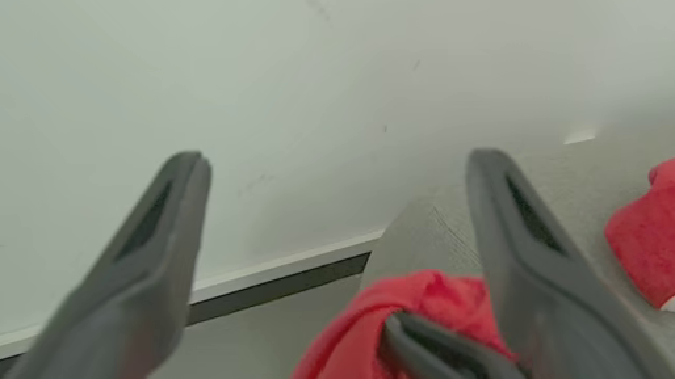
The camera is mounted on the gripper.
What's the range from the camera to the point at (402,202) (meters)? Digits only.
0.984

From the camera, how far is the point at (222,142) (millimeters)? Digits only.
743

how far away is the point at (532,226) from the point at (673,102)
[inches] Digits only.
52.4

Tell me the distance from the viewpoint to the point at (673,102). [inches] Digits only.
49.3

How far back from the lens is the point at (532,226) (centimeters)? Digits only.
9.4

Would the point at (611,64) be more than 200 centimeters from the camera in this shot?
No

